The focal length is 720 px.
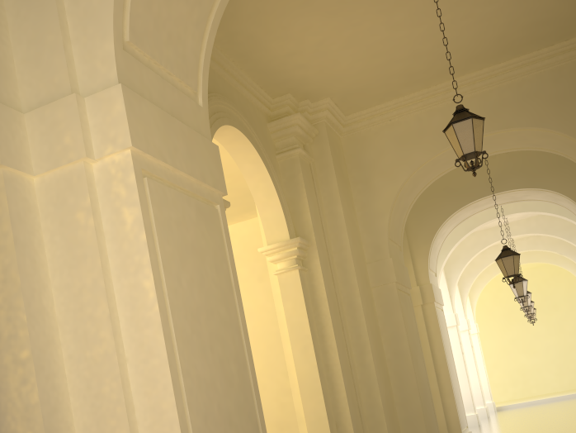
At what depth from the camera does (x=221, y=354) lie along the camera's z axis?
5164 mm

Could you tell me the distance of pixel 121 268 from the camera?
464 cm

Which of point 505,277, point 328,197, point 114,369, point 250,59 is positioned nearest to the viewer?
point 114,369

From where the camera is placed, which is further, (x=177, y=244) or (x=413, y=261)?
(x=413, y=261)

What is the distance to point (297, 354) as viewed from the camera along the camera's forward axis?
10.8m

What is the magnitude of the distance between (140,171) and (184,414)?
63.2 inches

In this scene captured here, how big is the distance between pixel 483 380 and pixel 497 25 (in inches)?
929

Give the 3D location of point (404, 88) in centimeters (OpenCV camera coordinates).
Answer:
(191, -206, 1264)

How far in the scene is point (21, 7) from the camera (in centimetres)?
513

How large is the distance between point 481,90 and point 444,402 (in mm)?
7153

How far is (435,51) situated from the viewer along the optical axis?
38.1ft

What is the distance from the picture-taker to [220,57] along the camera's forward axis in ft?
33.4

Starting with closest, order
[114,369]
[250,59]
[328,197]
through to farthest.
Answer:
[114,369], [250,59], [328,197]

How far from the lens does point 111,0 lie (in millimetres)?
5006

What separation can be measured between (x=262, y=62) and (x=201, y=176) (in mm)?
5400

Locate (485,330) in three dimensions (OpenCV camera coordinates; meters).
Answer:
(10.24, 5.90, 37.49)

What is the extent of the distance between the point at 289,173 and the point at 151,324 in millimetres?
7405

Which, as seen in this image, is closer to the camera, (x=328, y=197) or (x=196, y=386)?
(x=196, y=386)

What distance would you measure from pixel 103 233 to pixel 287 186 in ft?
23.3

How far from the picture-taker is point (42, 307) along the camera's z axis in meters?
4.52

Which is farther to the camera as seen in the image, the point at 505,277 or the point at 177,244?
the point at 505,277

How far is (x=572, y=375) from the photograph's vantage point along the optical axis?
1405 inches

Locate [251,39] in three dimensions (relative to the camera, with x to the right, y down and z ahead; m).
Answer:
(-0.49, -2.27, 10.07)
